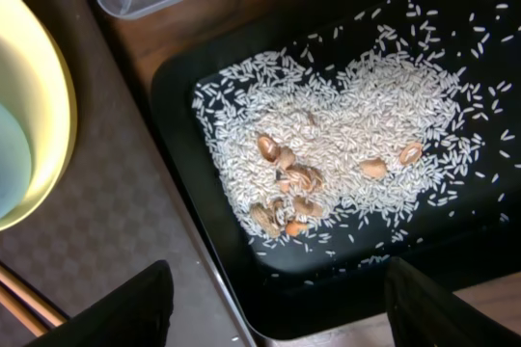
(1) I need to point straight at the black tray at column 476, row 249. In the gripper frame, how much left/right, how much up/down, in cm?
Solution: Right by 13.7cm, down by 6.4cm.
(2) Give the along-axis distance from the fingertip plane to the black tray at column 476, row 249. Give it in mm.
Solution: About 99mm.
